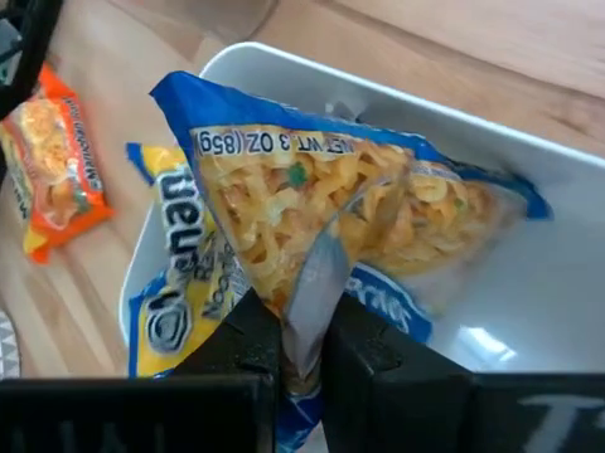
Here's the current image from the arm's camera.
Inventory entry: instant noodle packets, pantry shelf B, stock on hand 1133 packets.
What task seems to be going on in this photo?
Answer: A gripper seems to be moving a packet of noodles into or out of a white bin.
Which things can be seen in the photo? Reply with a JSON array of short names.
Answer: ["black gripper", "blue-edged noodle packet", "yellow and blue noodle packet", "orange noodle packet", "white bin", "wooden surface"]
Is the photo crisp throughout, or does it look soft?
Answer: It looks somewhat soft and blurry, especially in the background.
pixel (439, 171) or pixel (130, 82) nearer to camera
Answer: Pixel (439, 171)
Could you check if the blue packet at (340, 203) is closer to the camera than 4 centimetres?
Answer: No
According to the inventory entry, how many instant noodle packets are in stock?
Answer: There are 1133 packets in stock.
